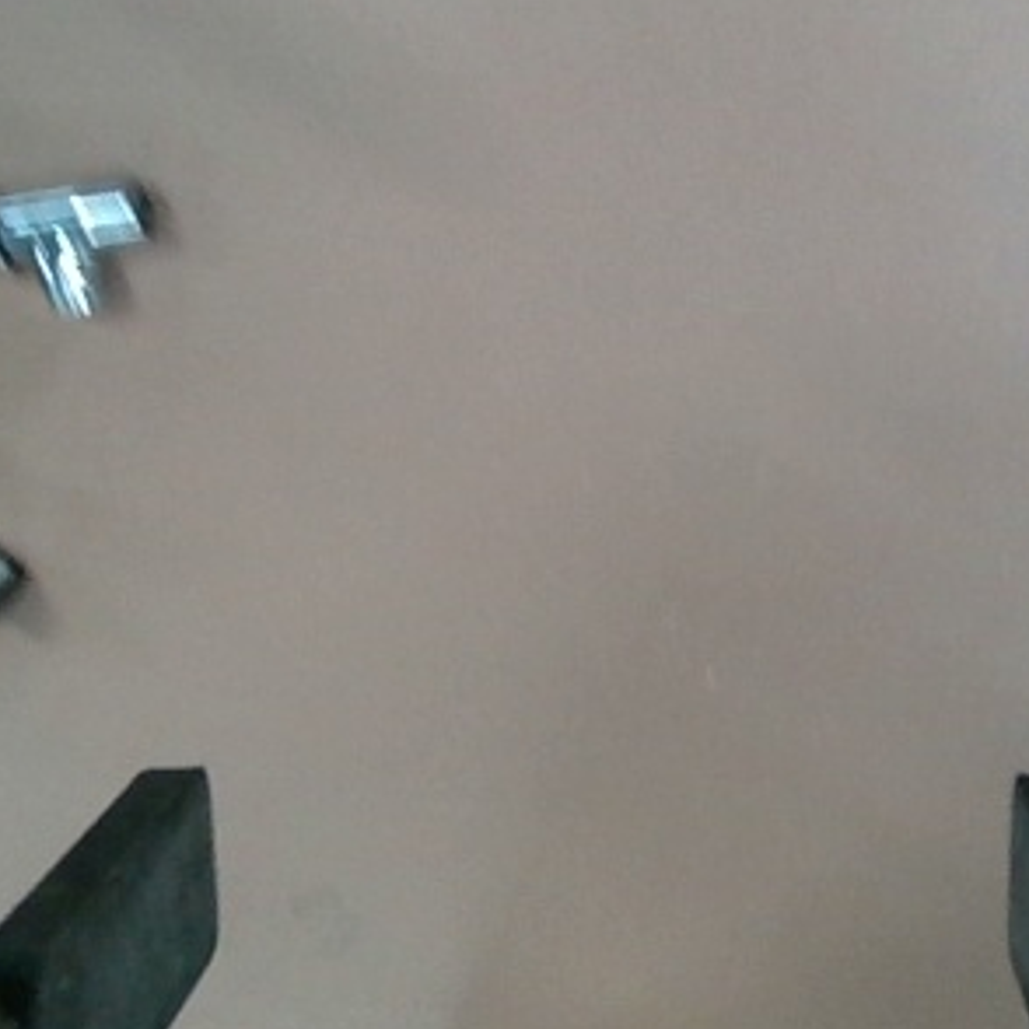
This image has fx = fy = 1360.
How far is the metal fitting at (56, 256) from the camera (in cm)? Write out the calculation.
Real size ~ 3.9 cm
Opposite edges: (49, 192), (64, 313)
Size in pixels = sqrt((64 - 49)**2 + (313 - 192)**2) = 122 px
Depth = focal length * real size / size in pixels = 1360 * 3.9 / 122 = 43.5 cm
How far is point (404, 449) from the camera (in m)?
0.459
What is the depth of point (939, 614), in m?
0.470
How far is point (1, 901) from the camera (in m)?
0.507
